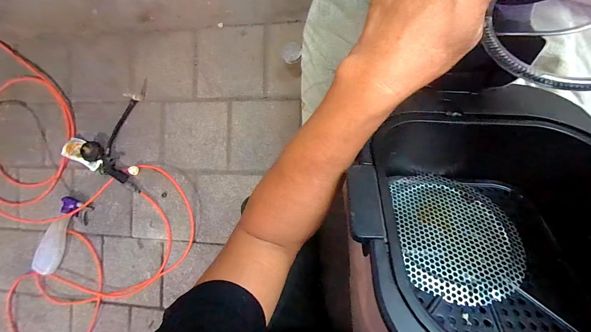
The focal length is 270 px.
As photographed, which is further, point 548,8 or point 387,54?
point 548,8

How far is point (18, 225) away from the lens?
1.036m

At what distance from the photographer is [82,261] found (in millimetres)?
959

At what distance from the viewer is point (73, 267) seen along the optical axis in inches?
38.29

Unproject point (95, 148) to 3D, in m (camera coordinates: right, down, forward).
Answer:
(-0.726, -0.064, 0.978)

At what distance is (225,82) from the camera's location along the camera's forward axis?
0.916 meters

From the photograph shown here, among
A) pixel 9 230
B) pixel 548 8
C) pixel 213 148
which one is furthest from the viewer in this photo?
pixel 9 230

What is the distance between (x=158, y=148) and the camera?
3.144ft

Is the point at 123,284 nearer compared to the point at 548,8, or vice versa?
the point at 548,8

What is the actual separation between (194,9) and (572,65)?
3.316ft

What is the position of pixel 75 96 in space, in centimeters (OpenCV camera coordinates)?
(-82.2, -25.9, 100.7)

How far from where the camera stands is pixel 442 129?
0.380 meters

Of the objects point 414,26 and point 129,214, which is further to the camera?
point 129,214

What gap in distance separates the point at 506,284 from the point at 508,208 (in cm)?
11.7

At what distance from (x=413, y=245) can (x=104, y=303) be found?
3.729ft

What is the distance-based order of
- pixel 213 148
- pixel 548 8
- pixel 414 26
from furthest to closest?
pixel 213 148, pixel 548 8, pixel 414 26

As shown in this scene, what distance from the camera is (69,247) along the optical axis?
3.133ft

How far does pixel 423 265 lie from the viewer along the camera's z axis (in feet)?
0.975

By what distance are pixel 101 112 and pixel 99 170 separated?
0.733ft

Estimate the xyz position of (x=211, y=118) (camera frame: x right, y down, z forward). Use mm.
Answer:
(-287, -164, 925)

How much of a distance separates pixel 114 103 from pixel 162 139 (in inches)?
11.93

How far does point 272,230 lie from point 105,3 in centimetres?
108.9

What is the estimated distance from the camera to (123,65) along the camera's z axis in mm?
1061
